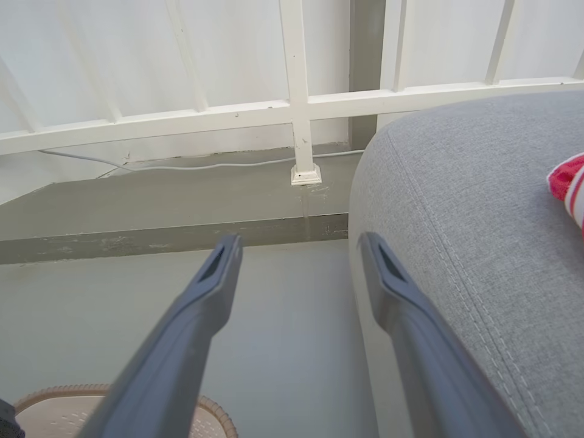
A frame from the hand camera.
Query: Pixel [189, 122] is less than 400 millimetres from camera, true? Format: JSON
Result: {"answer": false}
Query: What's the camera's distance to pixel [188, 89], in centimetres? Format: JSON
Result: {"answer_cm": 81.0}
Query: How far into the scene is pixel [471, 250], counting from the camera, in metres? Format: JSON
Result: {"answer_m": 0.188}
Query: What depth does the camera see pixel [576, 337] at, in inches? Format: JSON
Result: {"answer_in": 5.2}
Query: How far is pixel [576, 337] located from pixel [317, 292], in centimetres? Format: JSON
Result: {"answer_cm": 43.8}
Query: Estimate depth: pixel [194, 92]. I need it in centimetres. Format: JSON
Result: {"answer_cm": 59.3}
